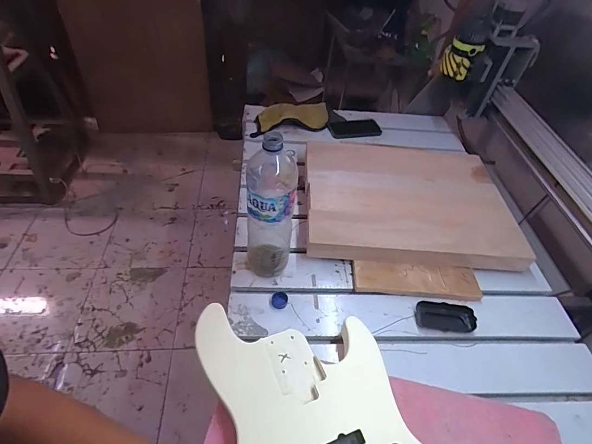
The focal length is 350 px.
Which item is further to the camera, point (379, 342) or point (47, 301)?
point (47, 301)

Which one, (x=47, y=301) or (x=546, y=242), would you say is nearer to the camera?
(x=546, y=242)

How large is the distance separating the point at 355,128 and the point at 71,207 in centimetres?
149.8

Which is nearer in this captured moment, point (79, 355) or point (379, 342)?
point (379, 342)

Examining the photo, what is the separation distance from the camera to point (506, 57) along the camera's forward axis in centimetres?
89.1

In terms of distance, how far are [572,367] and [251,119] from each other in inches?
39.28

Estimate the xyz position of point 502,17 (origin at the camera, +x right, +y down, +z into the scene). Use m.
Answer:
(0.507, -0.504, 0.869)

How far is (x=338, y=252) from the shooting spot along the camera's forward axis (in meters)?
0.744

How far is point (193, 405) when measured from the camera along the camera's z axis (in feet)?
4.175

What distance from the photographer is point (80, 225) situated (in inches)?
68.96

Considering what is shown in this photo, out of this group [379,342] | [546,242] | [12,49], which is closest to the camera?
[379,342]

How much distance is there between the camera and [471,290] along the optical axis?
73.4 centimetres

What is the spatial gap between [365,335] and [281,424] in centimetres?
20.3

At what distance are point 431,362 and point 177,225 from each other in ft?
4.867

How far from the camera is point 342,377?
0.560 metres

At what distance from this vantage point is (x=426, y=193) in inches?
33.88

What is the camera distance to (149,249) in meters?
1.697

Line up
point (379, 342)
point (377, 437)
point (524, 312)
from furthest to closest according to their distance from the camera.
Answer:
point (524, 312) → point (379, 342) → point (377, 437)

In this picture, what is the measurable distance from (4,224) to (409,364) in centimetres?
195.4

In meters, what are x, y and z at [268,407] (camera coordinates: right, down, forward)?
(-0.040, 0.275, 0.522)

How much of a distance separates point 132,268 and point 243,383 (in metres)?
1.271

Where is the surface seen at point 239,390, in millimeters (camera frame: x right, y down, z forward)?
(-86, 257, 538)

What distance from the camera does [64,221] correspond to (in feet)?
5.786
